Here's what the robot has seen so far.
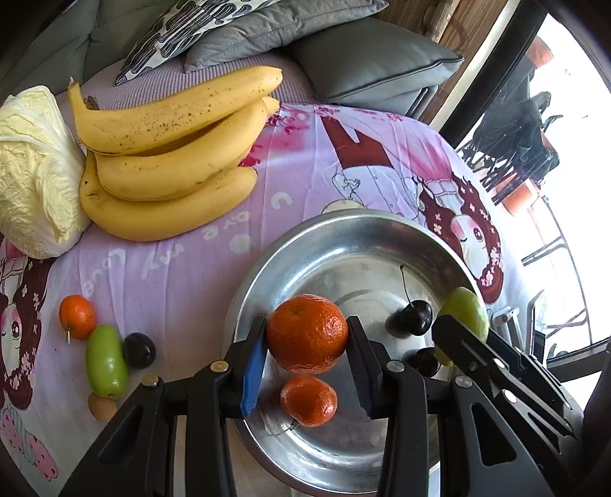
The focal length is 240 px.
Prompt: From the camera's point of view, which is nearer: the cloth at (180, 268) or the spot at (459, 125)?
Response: the cloth at (180, 268)

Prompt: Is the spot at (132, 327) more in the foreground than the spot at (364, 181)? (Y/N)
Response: Y

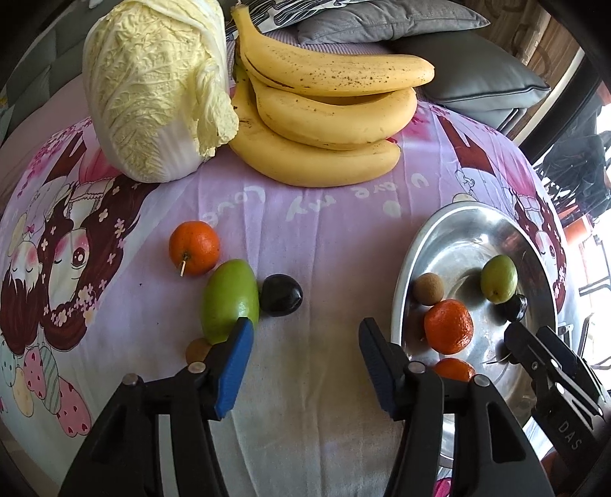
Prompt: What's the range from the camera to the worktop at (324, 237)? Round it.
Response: around 7 in

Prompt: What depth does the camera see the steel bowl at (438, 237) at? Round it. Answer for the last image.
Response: around 7 in

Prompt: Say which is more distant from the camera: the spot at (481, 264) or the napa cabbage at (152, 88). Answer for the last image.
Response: the spot at (481, 264)

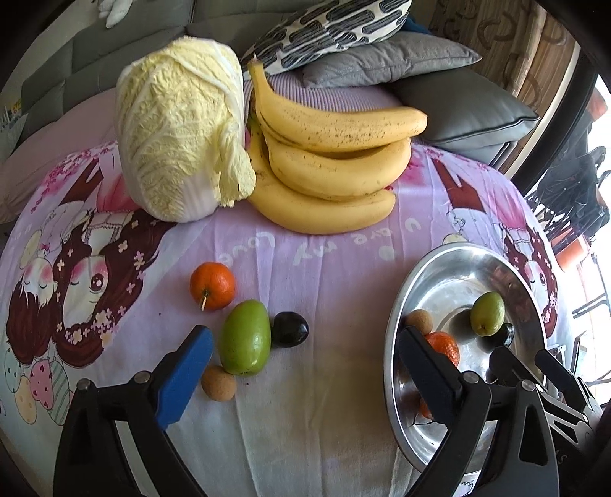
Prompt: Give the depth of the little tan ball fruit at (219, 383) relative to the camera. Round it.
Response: around 5 in

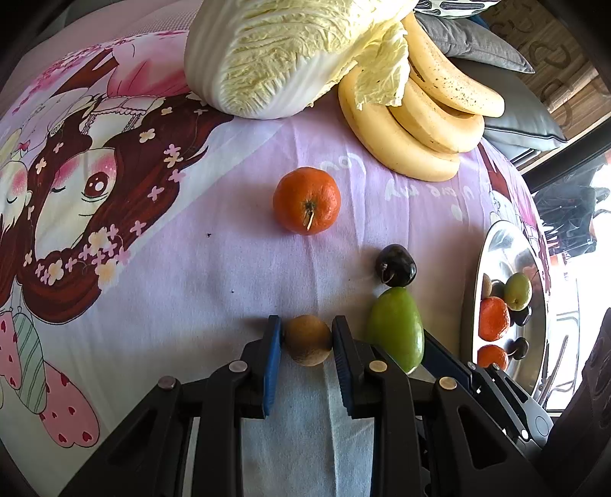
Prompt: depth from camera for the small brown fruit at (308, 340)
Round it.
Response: around 4 in

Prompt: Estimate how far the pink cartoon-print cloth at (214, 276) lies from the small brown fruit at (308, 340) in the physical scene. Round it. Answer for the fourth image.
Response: around 2 in

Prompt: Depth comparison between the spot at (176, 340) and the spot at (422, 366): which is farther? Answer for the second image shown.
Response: the spot at (176, 340)

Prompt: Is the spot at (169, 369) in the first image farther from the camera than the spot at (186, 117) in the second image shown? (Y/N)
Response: Y

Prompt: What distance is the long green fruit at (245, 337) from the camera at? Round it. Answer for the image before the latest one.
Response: around 6 in

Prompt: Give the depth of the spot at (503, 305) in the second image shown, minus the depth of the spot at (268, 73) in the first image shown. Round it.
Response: 1 in

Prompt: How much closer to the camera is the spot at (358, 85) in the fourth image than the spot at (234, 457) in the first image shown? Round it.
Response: 1 in

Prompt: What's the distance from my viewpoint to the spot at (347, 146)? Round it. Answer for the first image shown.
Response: around 11 in

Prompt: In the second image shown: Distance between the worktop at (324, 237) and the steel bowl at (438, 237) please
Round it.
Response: around 4 in

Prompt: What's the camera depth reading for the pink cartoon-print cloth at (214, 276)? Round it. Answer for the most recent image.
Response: around 5 in

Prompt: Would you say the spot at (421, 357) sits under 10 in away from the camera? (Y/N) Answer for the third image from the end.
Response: Y

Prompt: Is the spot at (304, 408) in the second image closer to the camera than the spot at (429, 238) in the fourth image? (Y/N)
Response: Y

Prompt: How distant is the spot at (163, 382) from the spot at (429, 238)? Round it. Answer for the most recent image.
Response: around 8 in

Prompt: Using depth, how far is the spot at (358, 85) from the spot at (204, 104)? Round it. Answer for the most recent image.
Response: around 5 in

